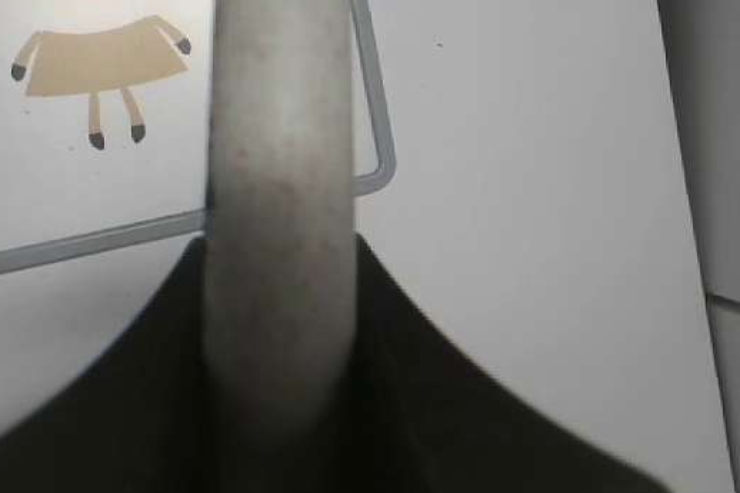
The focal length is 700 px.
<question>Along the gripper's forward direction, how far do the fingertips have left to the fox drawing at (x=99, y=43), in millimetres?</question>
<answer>It's 165 millimetres.</answer>
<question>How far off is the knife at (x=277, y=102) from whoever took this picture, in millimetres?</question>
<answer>Depth: 83 millimetres.</answer>
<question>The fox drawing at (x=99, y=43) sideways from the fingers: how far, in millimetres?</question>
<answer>66 millimetres left or so.</answer>
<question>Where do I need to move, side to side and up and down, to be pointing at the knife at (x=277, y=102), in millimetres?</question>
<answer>Just 0 millimetres left and 44 millimetres up.</answer>
